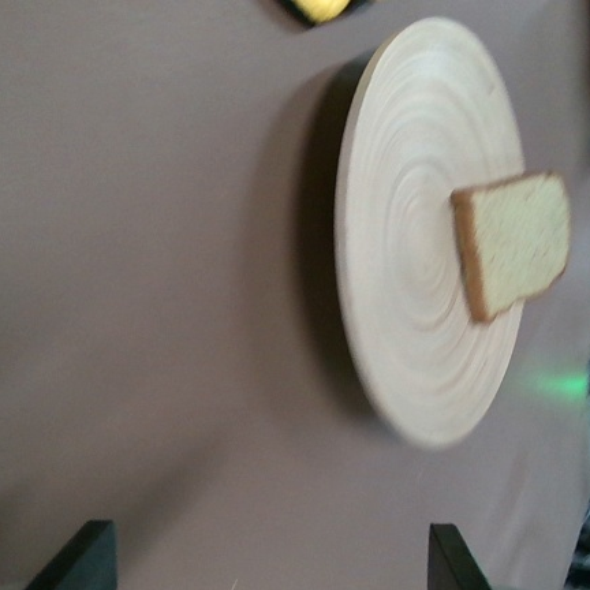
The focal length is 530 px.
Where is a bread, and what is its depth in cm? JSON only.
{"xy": [514, 219], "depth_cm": 45.0}
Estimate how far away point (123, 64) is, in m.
0.22
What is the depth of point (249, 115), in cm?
27.5
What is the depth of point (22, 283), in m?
0.19
